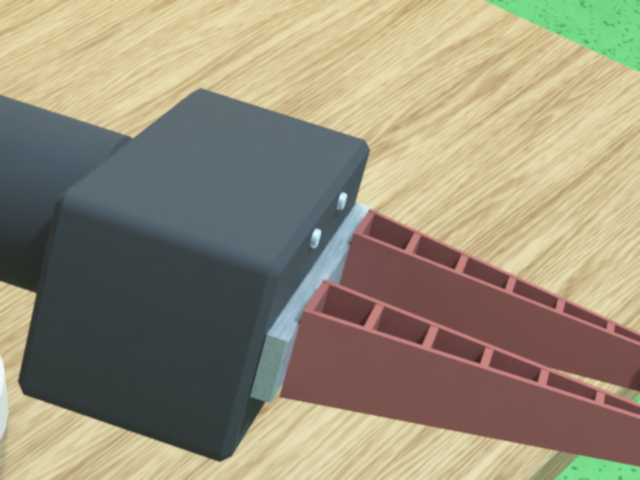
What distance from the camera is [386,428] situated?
0.941 m

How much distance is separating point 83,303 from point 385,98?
791 mm

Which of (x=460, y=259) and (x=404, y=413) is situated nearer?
(x=404, y=413)

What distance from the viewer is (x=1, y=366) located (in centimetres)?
92.3

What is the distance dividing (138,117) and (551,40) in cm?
31.9

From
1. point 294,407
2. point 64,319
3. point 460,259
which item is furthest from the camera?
point 294,407

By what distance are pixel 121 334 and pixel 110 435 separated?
1.746 feet

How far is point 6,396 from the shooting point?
0.929m

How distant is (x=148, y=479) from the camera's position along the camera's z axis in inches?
35.69

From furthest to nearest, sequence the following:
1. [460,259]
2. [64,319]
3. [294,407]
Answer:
[294,407] → [460,259] → [64,319]

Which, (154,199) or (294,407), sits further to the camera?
(294,407)

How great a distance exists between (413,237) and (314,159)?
0.126ft

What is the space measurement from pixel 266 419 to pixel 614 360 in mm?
493

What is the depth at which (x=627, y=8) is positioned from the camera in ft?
9.699

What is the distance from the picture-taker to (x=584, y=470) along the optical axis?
6.957 feet

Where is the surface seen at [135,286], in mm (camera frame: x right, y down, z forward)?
(-45, 11, 404)

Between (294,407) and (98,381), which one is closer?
(98,381)

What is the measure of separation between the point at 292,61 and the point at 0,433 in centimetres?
41.1

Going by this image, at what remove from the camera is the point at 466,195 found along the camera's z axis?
1.103m

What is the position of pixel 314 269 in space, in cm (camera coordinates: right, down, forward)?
(-0.1, 0.8, 45.1)

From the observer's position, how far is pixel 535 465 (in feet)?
3.030

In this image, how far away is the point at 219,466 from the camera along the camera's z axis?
91.5 cm

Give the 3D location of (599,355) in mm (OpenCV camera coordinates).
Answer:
(79, 32, 469)
